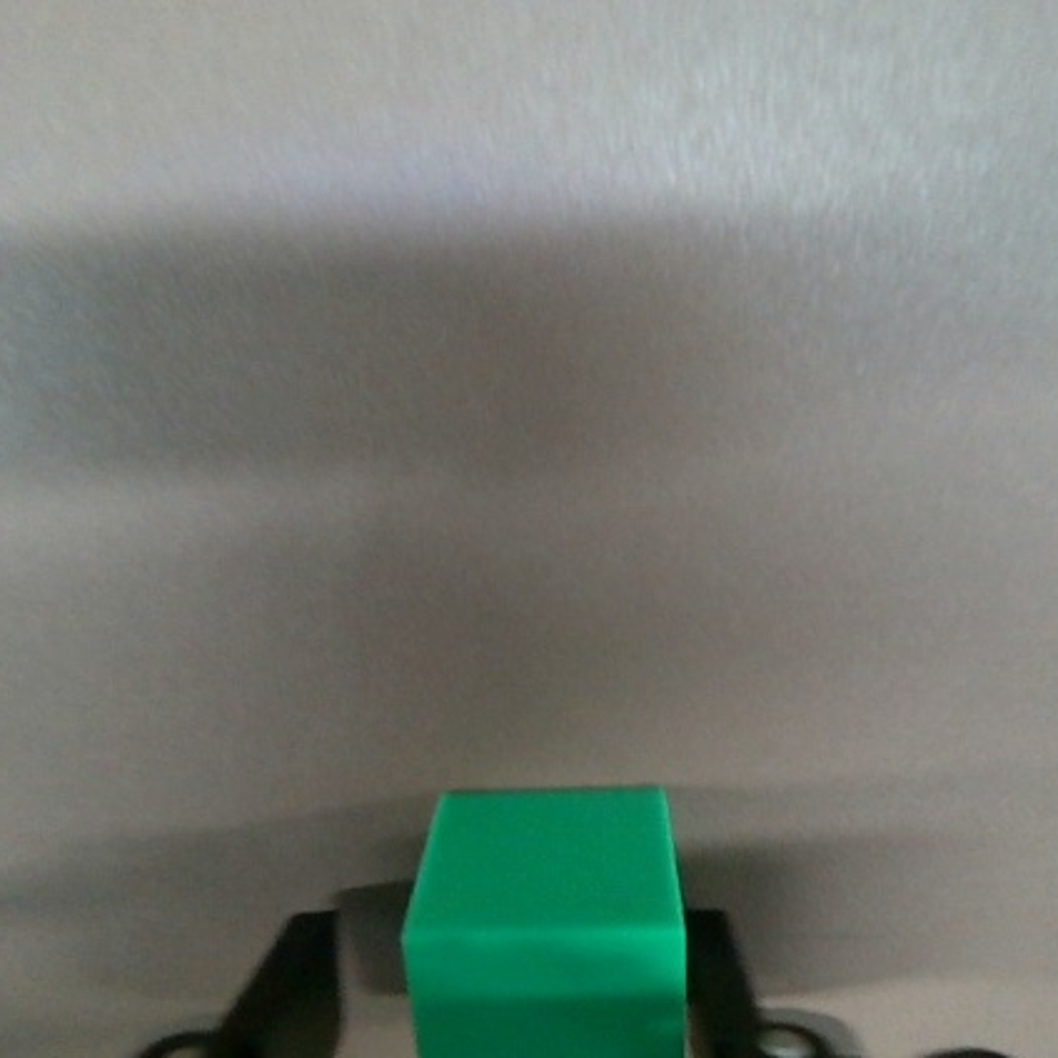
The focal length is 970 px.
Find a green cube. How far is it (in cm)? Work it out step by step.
Position in the image: (547, 949)
Endpoints: (408, 971), (685, 964)
Apparent size = √((685 - 408)² + (971 - 964)²) = 277 px
Actual size ≈ 3.4 cm
Distance from the camera = focal length · actual size / apparent size = 970 · 3.4 / 277 = 11.9 cm
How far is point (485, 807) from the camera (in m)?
0.14
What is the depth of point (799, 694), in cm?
13.9
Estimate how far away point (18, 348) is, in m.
0.12
